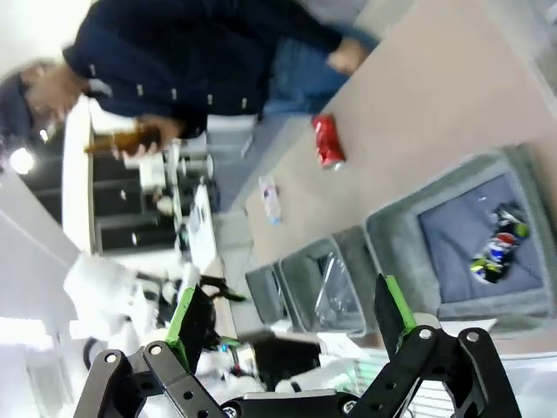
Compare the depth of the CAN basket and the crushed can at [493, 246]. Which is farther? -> CAN basket
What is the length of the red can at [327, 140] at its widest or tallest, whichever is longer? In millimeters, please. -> 131
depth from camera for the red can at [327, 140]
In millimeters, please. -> 706
